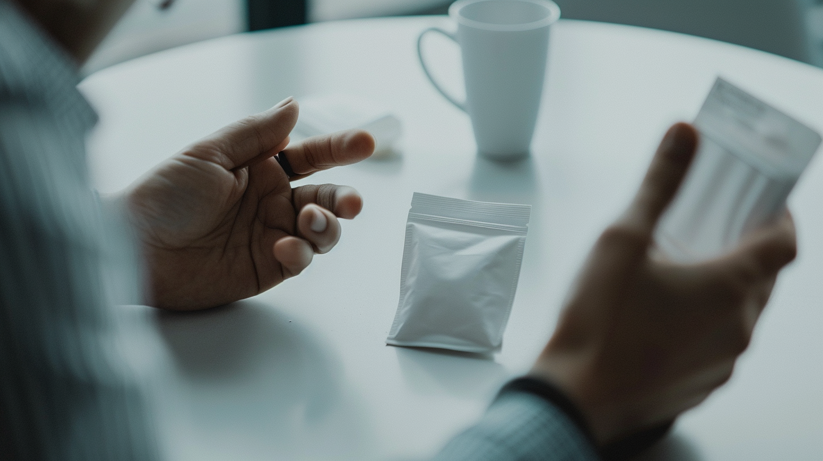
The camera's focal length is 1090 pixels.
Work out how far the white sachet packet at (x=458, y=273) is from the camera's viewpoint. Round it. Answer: 67 centimeters
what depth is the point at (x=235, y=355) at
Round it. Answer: 65 centimeters
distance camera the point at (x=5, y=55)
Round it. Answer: 47 centimeters
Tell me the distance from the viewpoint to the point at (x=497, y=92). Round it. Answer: 84 centimeters
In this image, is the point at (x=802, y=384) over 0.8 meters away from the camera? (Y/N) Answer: N
